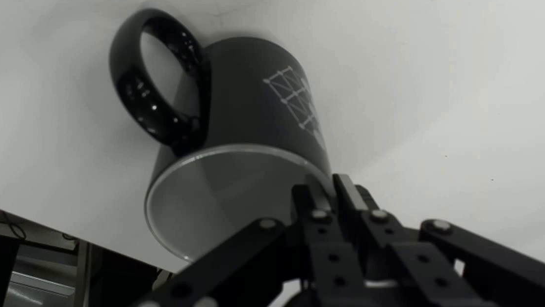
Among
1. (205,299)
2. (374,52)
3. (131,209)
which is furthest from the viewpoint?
(131,209)

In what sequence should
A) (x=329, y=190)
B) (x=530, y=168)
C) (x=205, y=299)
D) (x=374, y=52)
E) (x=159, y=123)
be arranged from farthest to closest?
(x=530, y=168) → (x=374, y=52) → (x=329, y=190) → (x=159, y=123) → (x=205, y=299)

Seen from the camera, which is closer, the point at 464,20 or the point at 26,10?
the point at 26,10

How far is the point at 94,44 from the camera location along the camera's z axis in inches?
7.27

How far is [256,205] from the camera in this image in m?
0.21

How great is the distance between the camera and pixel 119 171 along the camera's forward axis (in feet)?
0.80

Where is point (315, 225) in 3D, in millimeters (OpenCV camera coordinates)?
(15, 25, 124)

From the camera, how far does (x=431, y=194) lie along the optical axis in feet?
1.24

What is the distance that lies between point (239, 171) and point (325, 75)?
0.09 m

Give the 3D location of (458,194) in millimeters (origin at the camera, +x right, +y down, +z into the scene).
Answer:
(199, 44, 392)

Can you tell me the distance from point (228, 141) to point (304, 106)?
0.05 metres

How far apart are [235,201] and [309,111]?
7.1 cm

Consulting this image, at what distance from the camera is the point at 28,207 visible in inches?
9.59

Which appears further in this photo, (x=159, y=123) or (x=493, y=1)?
(x=493, y=1)

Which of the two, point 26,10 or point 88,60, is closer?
point 26,10

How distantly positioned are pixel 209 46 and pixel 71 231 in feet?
0.60

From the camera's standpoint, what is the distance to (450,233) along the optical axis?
119 mm

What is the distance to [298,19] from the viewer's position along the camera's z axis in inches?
8.08

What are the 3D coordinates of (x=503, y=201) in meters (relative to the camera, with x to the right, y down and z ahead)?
(0.272, 0.057, 0.434)

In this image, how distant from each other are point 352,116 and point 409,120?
2.18 inches

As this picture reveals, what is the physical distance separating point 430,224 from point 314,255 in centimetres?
4.9

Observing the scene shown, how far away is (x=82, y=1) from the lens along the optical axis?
0.558 feet

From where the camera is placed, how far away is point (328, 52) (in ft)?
0.74
